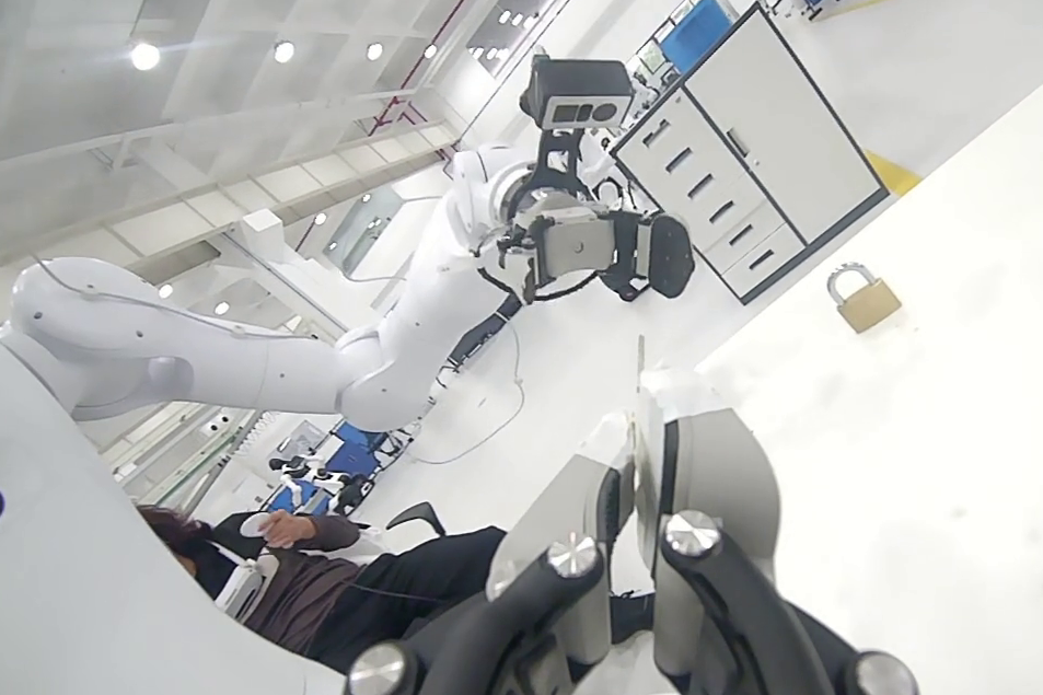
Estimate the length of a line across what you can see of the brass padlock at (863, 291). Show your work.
Actual span ≈ 4.3 cm
Opposite edges: (839, 310), (881, 279)
Span in pixels = √((881 - 839)² + (310 - 279)²) = 52 px
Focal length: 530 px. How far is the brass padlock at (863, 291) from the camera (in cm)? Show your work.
Depth = focal length · actual span / span in pixels = 530 · 4.3 / 52 = 43.8 cm
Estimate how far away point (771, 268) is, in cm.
243.5
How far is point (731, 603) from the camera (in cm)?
7.8
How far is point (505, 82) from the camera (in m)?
5.77
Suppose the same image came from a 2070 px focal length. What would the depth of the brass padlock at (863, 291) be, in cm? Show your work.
Depth = focal length · actual span / span in pixels = 2070 · 4.3 / 52 = 171.2 cm
